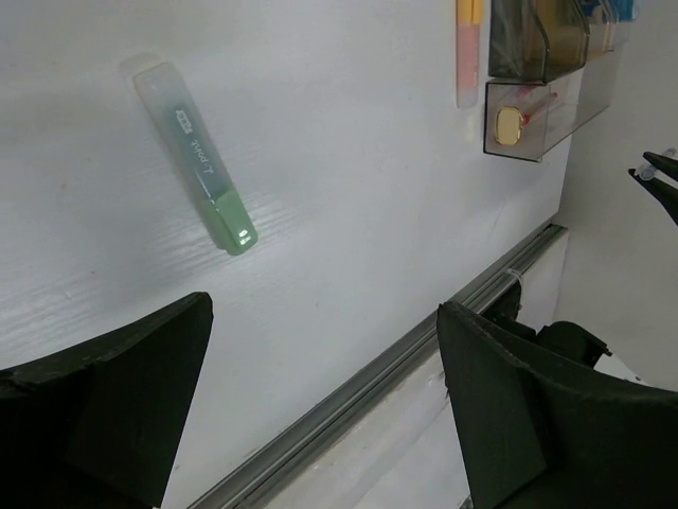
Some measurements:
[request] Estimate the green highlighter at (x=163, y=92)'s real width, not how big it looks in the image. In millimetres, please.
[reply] 24 millimetres
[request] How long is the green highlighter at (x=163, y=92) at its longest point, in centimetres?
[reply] 11.8 centimetres
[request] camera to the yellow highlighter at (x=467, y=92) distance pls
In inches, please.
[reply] 15.7 inches
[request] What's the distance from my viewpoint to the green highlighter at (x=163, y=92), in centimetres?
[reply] 21.6 centimetres
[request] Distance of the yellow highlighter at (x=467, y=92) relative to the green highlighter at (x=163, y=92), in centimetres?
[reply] 29.3 centimetres
